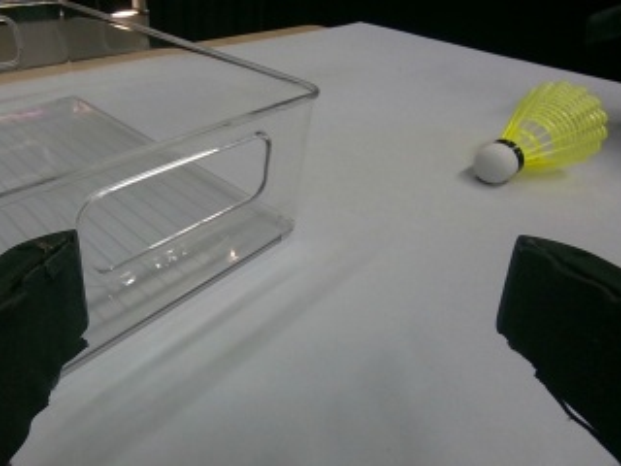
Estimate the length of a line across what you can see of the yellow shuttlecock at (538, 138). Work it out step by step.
Real size ≈ 5.4 cm
Edges: (527, 96), (547, 167)
Apparent size = sqrt((547 - 527)^2 + (167 - 96)^2) = 74 px
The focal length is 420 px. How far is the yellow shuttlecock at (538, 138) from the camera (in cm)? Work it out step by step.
Depth = focal length * real size / apparent size = 420 * 5.4 / 74 = 30.6 cm
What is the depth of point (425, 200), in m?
0.270
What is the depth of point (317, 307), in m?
0.191
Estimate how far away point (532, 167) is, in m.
0.314
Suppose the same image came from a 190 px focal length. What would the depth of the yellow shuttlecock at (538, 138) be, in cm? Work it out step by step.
Depth = focal length * real size / apparent size = 190 * 5.4 / 74 = 13.9 cm
